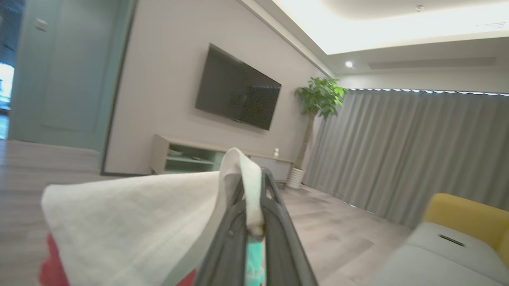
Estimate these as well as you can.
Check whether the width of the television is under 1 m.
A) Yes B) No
A)
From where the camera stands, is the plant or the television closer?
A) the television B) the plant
A)
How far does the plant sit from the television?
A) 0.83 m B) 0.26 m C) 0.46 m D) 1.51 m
D)
